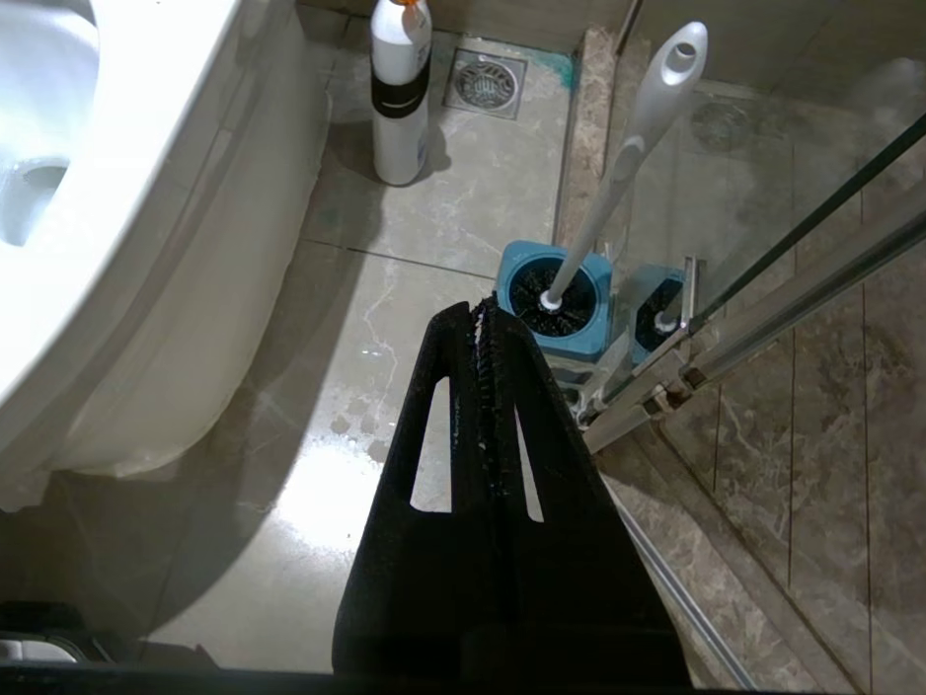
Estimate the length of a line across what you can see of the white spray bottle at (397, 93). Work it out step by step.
True span ~ 5.8 cm
Edges: (370, 93), (426, 93)
Apparent span = 426 - 370 = 56 px
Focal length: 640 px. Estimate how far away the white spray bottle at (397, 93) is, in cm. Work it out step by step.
Distance = focal length * true span / apparent span = 640 * 5.8 / 56 = 66.3 cm
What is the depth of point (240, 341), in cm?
67.7
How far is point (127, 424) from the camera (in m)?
0.546
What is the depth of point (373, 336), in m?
0.736
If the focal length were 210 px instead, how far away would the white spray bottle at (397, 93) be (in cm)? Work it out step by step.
Distance = focal length * true span / apparent span = 210 * 5.8 / 56 = 21.8 cm
